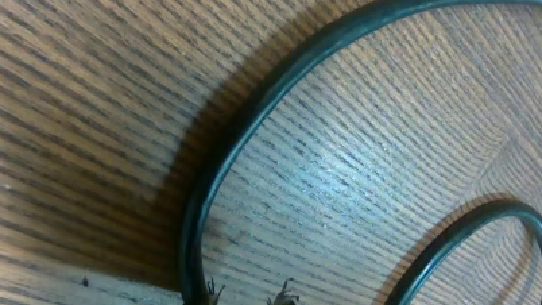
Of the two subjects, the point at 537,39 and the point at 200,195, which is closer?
the point at 200,195

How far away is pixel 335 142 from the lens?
10.6cm

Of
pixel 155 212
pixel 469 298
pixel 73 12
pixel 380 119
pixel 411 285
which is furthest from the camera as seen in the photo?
pixel 469 298

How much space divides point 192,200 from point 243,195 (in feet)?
0.042

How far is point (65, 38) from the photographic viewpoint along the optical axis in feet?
0.225

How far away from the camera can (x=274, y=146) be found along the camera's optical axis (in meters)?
0.097

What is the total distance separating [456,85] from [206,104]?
71mm

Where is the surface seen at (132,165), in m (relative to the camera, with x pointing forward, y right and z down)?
(0.082, -0.026, 0.002)

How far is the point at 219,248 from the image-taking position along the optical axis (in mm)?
101

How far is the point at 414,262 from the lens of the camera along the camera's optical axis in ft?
0.471

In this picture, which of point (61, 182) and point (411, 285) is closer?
point (61, 182)

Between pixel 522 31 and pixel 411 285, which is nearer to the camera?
pixel 522 31

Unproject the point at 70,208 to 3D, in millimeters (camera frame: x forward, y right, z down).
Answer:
(79, -37, 10)

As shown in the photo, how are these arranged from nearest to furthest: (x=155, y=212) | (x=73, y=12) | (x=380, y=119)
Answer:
(x=73, y=12) → (x=155, y=212) → (x=380, y=119)

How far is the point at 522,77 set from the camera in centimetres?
13.3

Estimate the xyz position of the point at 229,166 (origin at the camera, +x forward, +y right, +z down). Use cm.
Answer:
(9.1, -0.9, 0.3)

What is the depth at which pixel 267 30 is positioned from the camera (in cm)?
8.6

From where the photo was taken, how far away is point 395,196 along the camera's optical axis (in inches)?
4.94

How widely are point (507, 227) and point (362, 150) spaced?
0.293 ft

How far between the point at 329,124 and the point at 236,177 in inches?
1.00

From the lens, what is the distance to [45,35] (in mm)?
67

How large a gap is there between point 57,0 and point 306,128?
5.6 cm
